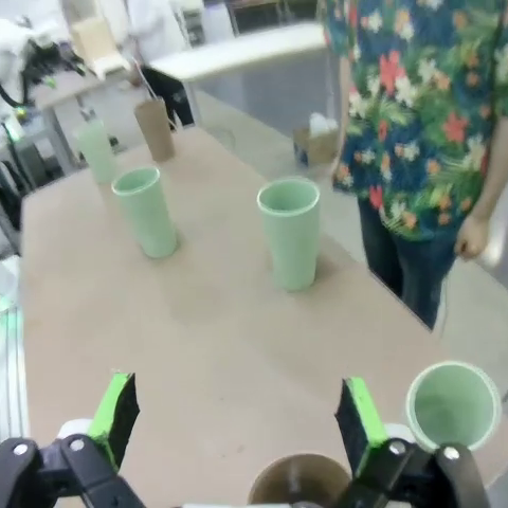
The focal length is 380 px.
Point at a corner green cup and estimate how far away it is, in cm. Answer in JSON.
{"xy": [287, 201], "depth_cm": 56.4}
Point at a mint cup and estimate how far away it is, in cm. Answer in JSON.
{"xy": [453, 406], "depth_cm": 30.3}
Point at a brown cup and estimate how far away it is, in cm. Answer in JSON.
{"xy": [308, 481], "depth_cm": 26.9}
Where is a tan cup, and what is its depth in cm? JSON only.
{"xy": [150, 113], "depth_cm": 93.7}
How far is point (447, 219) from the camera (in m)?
0.69
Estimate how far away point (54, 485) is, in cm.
8.3
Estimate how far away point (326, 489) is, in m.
0.27
